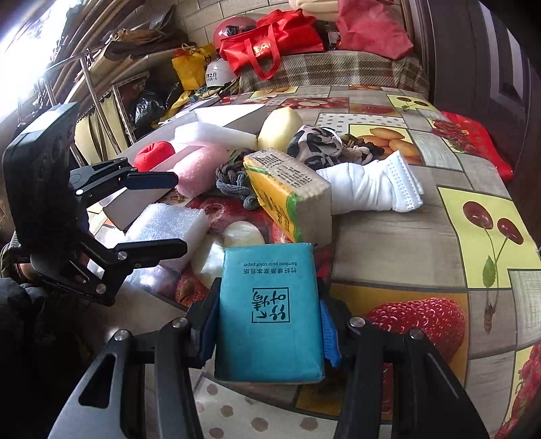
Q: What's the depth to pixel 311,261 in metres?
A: 0.108 metres
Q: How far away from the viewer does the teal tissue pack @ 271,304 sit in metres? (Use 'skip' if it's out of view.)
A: 0.093 metres
